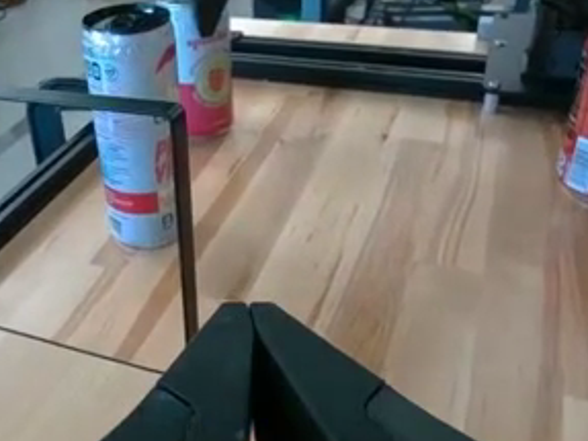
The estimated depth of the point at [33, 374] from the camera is 30.0cm.
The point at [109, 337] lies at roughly 38.5cm from the camera.
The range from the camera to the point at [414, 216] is 49.5cm.
